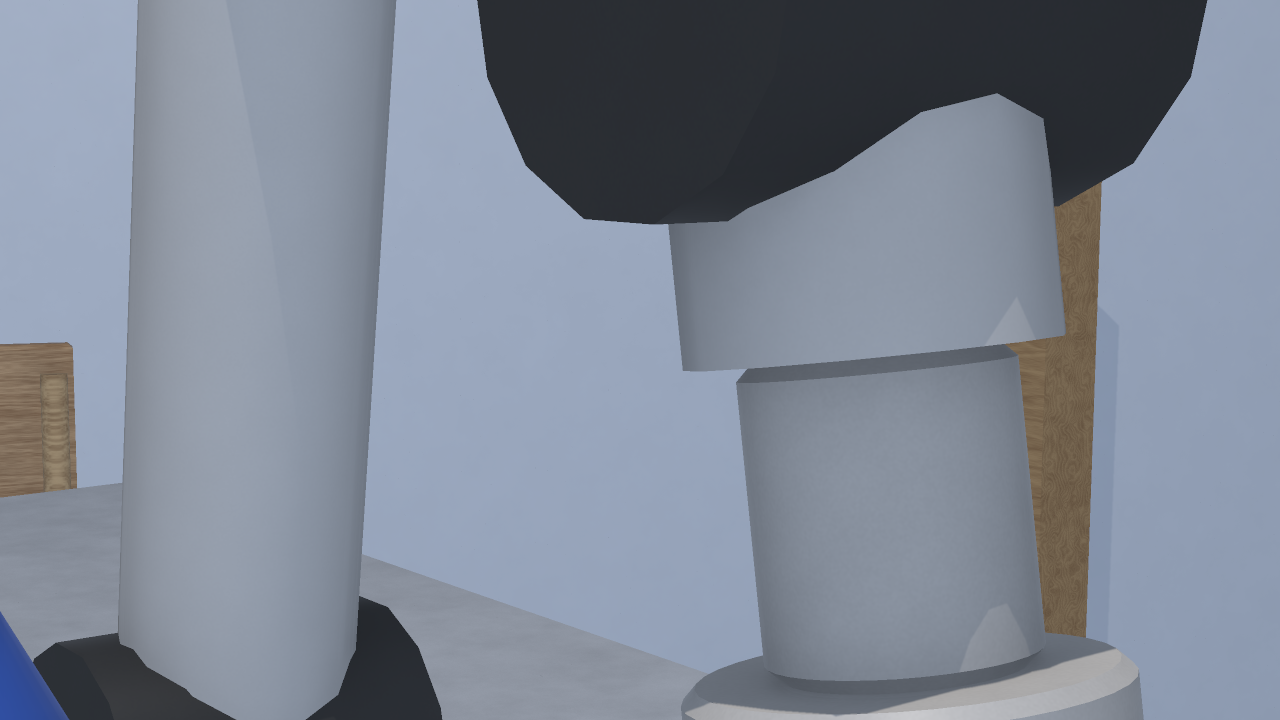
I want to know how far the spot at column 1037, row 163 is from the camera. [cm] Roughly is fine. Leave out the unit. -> 36
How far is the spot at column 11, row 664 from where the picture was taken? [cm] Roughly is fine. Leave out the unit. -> 41
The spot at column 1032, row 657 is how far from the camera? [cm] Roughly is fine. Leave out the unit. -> 37
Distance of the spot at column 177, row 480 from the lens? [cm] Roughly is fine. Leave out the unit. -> 57
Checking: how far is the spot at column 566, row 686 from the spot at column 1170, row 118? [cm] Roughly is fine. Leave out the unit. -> 193
